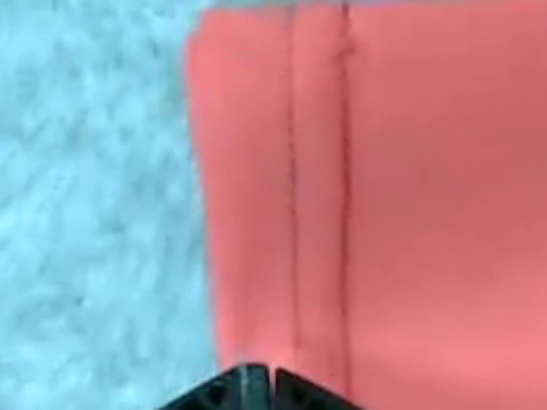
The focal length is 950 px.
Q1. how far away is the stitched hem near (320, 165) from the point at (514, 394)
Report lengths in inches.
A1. 1.7 in

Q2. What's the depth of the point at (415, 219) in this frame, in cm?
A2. 12.6 cm

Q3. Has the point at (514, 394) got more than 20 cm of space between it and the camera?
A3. nope

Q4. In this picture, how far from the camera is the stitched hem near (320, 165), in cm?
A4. 12.4 cm

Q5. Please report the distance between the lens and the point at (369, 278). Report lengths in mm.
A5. 129 mm

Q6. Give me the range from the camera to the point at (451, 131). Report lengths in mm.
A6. 122 mm

